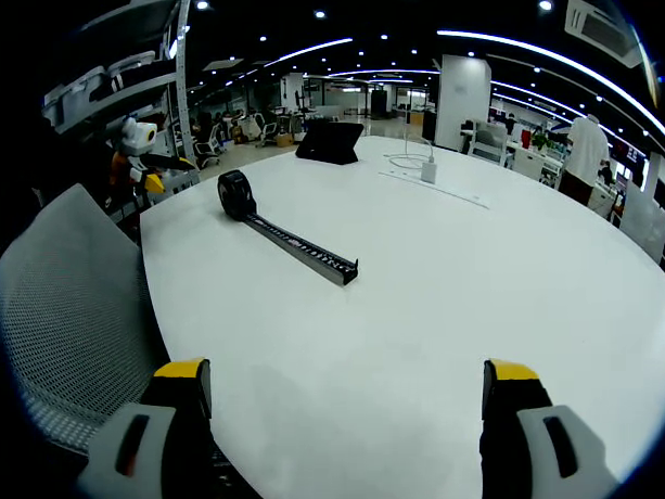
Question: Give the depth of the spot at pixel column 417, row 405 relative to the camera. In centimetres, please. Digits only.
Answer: 14.5

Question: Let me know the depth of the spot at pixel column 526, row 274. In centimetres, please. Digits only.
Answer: 25.2

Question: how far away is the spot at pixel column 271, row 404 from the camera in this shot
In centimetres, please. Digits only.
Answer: 15.2

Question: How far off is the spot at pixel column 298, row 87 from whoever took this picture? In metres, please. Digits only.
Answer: 5.311

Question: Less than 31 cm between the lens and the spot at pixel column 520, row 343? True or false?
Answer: true

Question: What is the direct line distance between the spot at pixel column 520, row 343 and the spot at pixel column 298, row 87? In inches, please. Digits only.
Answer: 278.1

